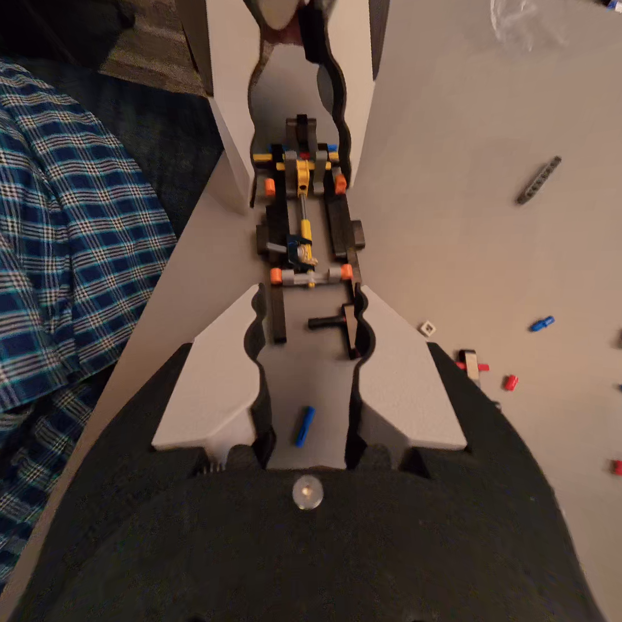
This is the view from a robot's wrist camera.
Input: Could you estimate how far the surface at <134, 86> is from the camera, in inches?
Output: Measured from the camera, the surface at <134, 86> is 9.1 in away.
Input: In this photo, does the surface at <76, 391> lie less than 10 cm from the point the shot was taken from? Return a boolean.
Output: false
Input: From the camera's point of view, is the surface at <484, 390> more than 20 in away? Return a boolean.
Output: false
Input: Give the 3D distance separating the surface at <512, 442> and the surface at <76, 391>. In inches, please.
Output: The actual distance between the surface at <512, 442> and the surface at <76, 391> is close to 10.0 in.
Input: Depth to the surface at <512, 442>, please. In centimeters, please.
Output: From the viewpoint of this photo, the surface at <512, 442> is 6.2 cm away.
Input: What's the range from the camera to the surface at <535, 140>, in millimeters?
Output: From where the picture was taken, the surface at <535, 140> is about 236 mm away.
